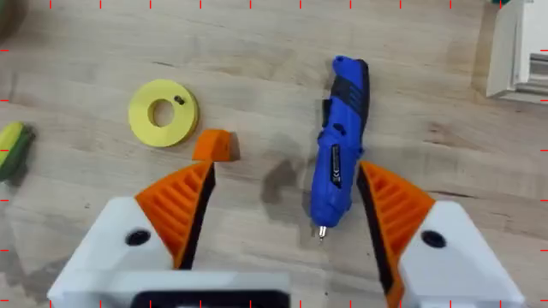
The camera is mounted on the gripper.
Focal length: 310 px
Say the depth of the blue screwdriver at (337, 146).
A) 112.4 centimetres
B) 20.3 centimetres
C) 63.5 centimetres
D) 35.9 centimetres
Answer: D
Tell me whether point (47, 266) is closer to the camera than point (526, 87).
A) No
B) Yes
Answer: A
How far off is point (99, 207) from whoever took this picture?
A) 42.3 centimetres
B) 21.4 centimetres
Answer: A
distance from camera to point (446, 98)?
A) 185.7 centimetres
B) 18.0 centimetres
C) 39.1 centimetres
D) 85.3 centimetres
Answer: C
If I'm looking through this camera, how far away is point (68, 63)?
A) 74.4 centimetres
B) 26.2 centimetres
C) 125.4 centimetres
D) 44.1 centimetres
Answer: D
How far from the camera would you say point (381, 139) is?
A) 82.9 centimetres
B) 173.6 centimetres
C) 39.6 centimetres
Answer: C
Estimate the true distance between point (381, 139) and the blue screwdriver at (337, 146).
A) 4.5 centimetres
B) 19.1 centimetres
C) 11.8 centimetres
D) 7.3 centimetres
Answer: D
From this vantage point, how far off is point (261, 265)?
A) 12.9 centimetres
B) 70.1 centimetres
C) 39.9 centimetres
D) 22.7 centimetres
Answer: C
